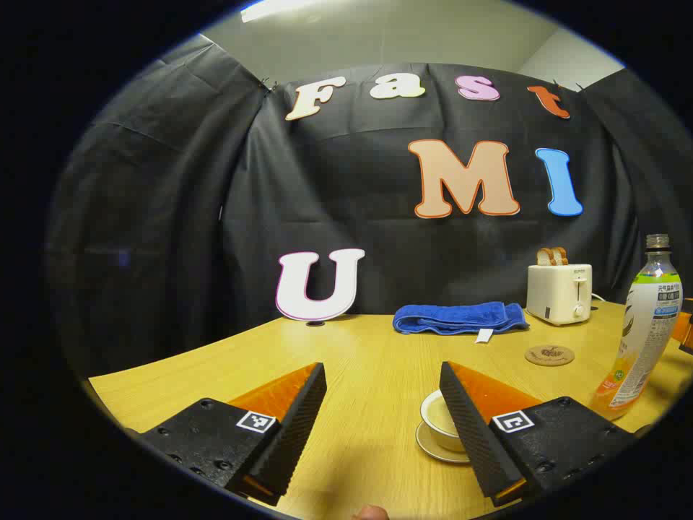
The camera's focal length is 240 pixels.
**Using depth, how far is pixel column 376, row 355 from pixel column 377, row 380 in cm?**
~10.8 cm

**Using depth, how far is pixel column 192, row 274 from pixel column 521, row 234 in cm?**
~118.2 cm

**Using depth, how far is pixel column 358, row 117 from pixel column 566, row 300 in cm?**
~108.0 cm

